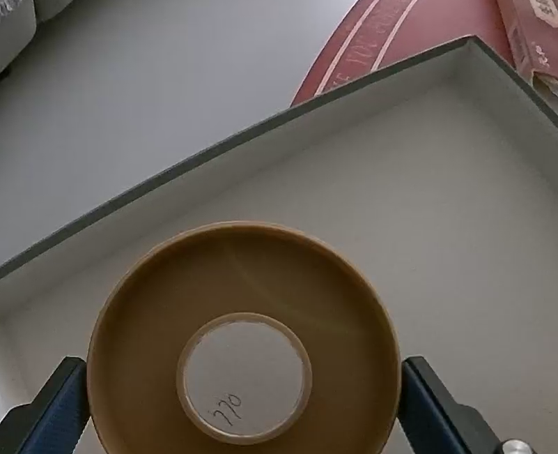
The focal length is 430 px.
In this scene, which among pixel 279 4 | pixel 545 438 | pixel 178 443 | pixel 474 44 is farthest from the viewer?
pixel 279 4

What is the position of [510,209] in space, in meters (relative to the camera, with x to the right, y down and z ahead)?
(0.117, -0.010, 0.194)

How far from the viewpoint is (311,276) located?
11.5 centimetres

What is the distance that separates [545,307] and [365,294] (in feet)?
0.401

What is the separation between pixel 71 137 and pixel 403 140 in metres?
0.737

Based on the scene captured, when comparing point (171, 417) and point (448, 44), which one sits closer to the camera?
point (171, 417)

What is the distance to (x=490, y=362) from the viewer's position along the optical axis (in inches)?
6.35

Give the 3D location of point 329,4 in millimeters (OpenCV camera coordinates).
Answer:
(135, -554, 964)

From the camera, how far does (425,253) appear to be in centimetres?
18.2

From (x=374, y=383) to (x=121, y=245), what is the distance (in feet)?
0.411

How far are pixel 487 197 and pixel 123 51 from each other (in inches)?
35.01

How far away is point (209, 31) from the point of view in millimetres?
898

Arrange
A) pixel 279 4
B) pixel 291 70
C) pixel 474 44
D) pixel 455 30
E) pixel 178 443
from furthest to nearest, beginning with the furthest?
pixel 279 4, pixel 291 70, pixel 455 30, pixel 474 44, pixel 178 443

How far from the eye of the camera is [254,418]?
0.489ft

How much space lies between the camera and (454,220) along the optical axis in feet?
0.622

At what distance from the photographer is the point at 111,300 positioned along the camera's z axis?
102 mm

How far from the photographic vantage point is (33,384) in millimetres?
153

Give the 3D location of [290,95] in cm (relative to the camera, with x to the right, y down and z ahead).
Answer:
(2.6, -26.2, 82.6)

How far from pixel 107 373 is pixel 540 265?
192mm

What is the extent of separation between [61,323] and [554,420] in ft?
0.740

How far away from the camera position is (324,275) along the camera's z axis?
0.115m

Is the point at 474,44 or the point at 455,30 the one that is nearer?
the point at 474,44
